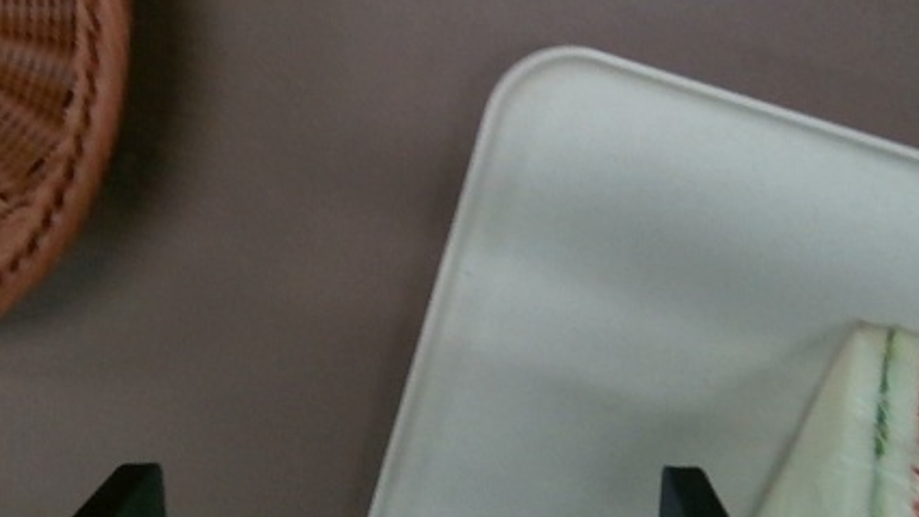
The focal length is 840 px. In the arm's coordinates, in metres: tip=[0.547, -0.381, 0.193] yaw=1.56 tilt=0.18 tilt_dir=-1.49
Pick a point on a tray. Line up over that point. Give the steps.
Tray: pixel (671, 245)
Spot straight below the gripper: (530, 251)
Offset right in the image: about 0.057 m
Offset up in the image: about 0.005 m
Image right, in the arm's axes = (cos(yaw), sin(yaw)) = (cos(1.56), sin(1.56)) = (0.011, 1.000)
Image up, in the arm's axes = (-sin(yaw), cos(yaw)) = (-1.000, 0.011)
Move = offset right * image right + offset up * image up = 0.057 * (0.011, 1.000) + 0.005 * (-1.000, 0.011) = (-0.004, 0.057) m
Target = tip + move = (0.547, -0.381) + (-0.004, 0.057) = (0.543, -0.324) m
Distance to move = sqrt((-0.004)^2 + 0.057^2) = 0.057 m
Already lined up (within 0.02 m)? 0.057 >= 0.02, so no
